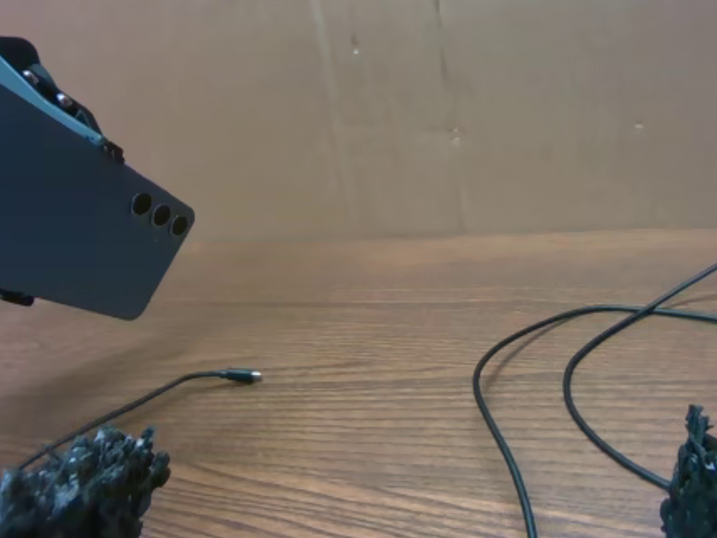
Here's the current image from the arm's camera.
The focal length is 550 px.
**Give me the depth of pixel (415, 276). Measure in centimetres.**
57.2cm.

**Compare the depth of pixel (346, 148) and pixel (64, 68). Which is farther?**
Pixel (64, 68).

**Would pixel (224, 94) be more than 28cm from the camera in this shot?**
Yes.

